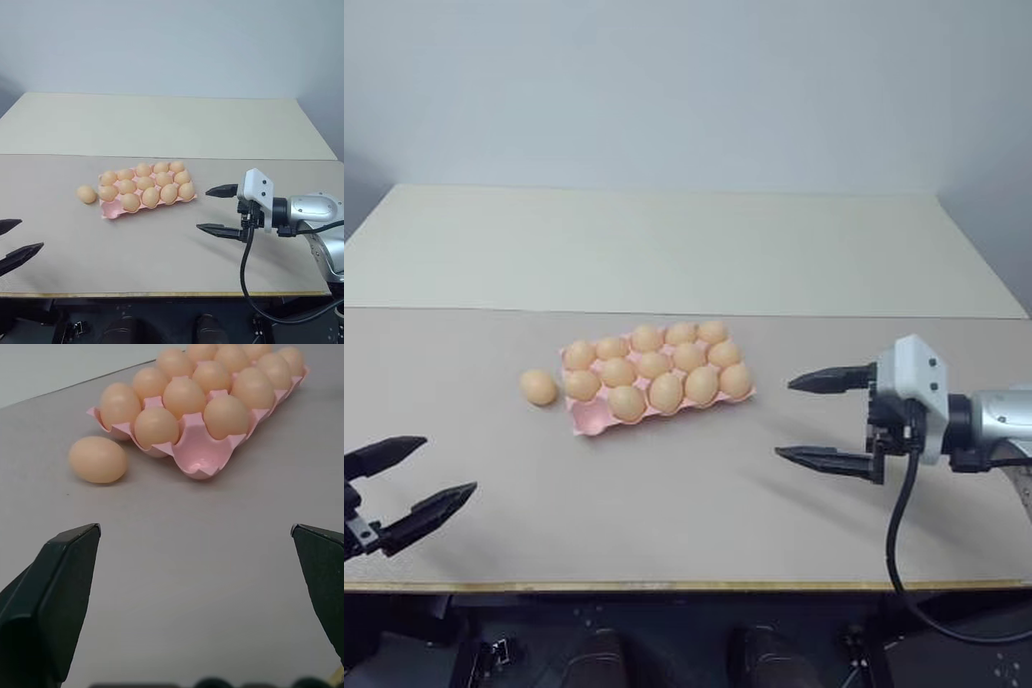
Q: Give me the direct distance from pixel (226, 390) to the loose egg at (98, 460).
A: About 6 in.
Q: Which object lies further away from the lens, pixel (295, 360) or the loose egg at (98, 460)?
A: Pixel (295, 360).
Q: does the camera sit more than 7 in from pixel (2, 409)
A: Yes.
